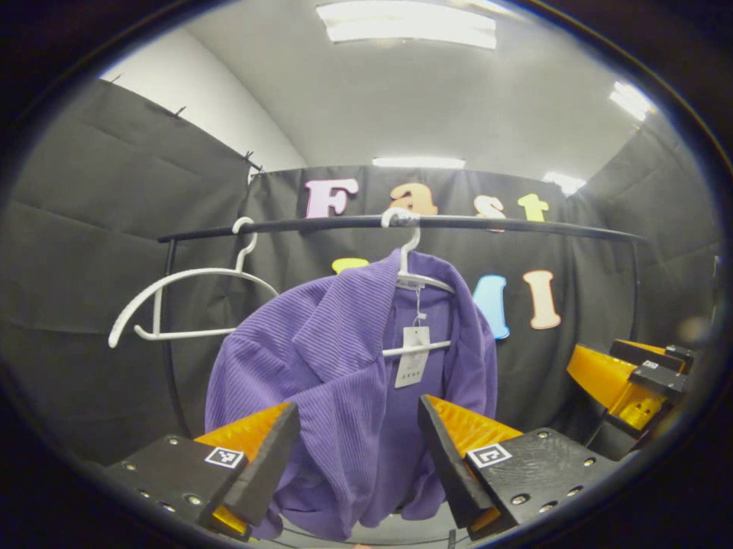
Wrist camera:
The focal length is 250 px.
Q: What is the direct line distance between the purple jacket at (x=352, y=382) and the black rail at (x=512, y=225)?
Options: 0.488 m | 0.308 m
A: 0.308 m
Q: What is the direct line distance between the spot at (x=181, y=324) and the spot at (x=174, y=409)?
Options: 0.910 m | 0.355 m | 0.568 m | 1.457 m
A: 0.568 m
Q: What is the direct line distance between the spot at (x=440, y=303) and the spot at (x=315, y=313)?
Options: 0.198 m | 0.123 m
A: 0.198 m
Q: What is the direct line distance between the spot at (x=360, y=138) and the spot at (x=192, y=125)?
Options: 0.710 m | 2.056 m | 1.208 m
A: 2.056 m
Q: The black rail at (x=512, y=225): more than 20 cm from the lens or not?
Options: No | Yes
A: Yes
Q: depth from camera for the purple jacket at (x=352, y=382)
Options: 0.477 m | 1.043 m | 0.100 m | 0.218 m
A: 0.218 m
